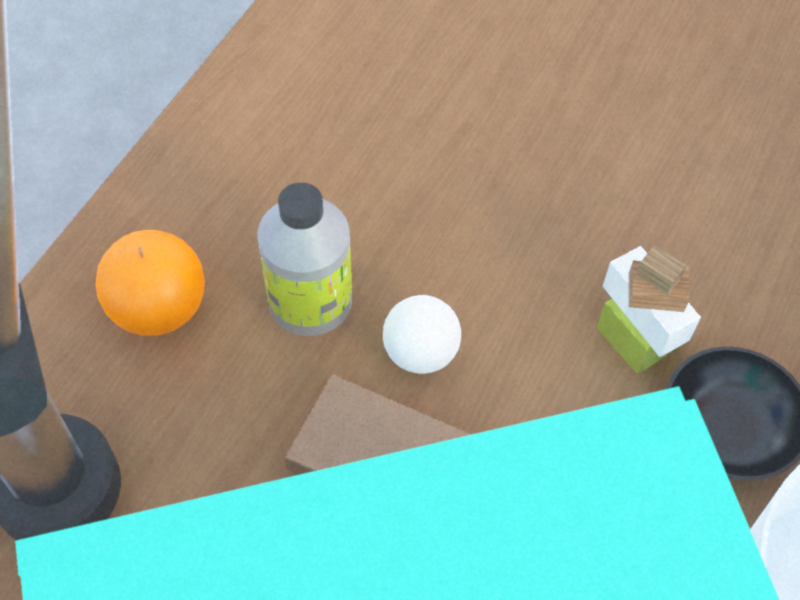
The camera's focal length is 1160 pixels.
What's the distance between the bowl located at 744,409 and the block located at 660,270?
approx. 0.139 m

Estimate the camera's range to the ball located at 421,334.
approx. 0.815 m

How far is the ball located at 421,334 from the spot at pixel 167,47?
approx. 1.334 m

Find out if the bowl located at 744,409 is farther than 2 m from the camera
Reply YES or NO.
NO

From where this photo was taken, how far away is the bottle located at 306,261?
approx. 0.794 m

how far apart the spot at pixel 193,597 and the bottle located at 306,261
approx. 0.454 m

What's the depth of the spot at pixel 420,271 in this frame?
approx. 0.905 m

